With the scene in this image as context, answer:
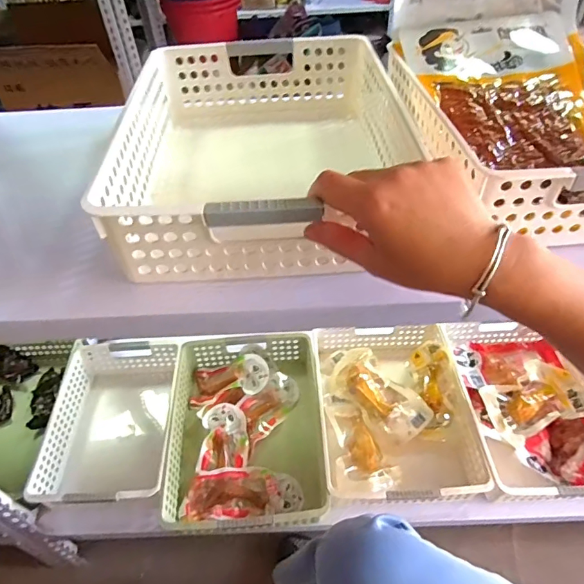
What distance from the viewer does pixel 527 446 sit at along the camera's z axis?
0.782 meters

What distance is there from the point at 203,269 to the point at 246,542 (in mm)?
710

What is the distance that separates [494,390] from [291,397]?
379 millimetres

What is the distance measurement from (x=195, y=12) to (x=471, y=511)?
200.1 cm

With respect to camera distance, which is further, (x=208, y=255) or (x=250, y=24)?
(x=250, y=24)

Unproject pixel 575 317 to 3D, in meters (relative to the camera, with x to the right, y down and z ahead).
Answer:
(0.160, 0.014, 0.254)

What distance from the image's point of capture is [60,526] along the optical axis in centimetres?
73.6

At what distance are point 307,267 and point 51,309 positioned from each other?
205 mm

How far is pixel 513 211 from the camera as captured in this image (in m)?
0.350

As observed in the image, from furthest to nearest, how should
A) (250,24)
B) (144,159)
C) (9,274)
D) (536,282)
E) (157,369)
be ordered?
(250,24), (157,369), (144,159), (9,274), (536,282)

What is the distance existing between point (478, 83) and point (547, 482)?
2.073 feet

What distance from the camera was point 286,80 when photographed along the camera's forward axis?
567mm

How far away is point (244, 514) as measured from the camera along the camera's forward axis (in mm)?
729

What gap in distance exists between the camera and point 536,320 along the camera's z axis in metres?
0.264

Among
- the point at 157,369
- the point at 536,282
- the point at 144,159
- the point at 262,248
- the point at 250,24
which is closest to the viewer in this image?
the point at 536,282

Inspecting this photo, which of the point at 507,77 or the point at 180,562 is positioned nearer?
the point at 507,77

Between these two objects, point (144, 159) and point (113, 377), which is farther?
point (113, 377)

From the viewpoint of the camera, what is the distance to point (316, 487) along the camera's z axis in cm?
82.8

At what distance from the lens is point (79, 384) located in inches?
34.64

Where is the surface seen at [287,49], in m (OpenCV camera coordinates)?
(-0.005, -0.295, 0.547)

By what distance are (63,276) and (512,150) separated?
16.73 inches

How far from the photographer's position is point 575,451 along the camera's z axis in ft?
2.564

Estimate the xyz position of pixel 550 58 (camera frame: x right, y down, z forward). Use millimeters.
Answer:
(273, -246, 473)
